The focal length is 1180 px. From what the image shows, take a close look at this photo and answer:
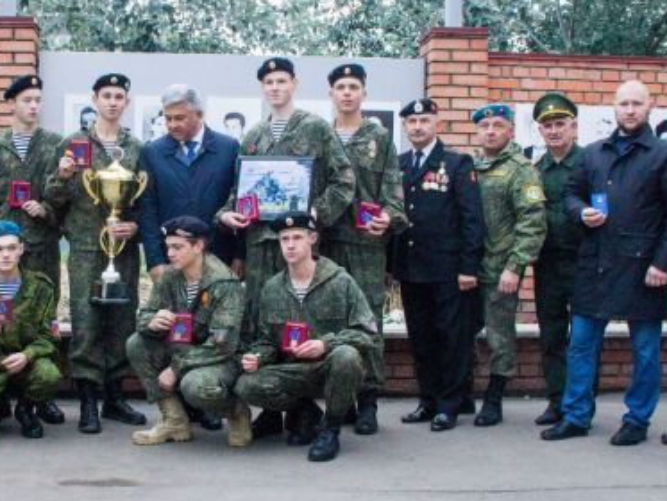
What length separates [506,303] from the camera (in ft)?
23.4

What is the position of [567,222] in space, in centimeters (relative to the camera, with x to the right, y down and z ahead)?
(137, -16, 708)

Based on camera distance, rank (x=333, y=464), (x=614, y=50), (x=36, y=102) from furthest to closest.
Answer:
(x=614, y=50) → (x=36, y=102) → (x=333, y=464)

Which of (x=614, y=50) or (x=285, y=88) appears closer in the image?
(x=285, y=88)

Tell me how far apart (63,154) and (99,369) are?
1.31m

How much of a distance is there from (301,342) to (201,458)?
79 centimetres

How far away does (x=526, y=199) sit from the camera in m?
6.94

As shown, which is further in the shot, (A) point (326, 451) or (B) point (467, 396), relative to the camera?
(B) point (467, 396)

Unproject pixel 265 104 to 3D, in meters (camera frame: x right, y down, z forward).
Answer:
(-0.48, -1.02, 8.22)

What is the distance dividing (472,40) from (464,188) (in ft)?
5.86

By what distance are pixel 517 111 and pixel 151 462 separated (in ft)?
13.4

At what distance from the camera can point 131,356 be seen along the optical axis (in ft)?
21.0

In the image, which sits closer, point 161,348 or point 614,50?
point 161,348

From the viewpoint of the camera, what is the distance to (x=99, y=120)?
22.8ft

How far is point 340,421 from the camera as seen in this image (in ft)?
20.5

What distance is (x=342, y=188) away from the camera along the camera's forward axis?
6.69 metres

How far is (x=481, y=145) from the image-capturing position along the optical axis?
732 centimetres

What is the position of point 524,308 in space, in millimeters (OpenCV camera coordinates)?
(1357, 416, 8574)

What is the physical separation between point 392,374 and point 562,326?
1.37 meters

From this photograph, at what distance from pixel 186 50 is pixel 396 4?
8.66ft

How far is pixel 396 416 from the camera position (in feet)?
24.4

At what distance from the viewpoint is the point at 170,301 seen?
252 inches

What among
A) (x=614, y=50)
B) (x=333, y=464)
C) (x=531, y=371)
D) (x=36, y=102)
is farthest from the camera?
(x=614, y=50)
